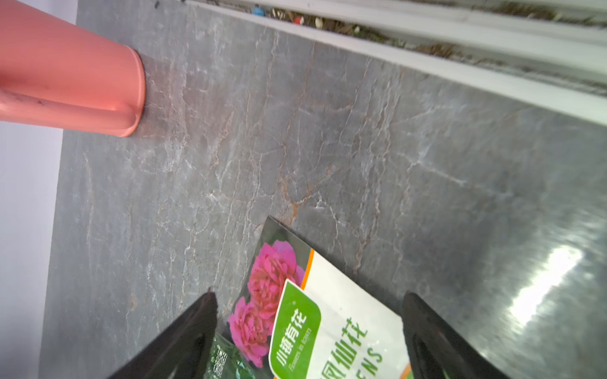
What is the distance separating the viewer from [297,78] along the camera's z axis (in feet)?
0.462

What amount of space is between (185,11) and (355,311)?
266mm

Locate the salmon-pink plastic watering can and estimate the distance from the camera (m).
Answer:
(63, 81), 0.180 m

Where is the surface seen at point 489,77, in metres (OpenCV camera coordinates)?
(0.082, -0.046, 0.093)

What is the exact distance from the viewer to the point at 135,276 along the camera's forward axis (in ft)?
0.859

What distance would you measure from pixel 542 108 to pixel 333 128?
9.0cm

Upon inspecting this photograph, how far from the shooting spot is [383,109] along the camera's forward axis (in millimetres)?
115

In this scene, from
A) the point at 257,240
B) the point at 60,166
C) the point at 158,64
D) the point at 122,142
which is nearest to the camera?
the point at 257,240

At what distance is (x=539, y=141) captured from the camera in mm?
86

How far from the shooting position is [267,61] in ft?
0.499

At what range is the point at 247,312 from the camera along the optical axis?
6.62 inches

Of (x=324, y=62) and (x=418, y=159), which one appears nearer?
(x=418, y=159)

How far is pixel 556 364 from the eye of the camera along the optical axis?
0.087 metres

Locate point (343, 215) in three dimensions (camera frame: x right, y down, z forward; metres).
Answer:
(0.024, 0.015, 0.129)

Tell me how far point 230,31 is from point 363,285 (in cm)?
19.7

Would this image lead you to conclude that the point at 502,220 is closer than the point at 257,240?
Yes

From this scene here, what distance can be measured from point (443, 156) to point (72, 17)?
530 mm

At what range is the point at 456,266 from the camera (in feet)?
0.336
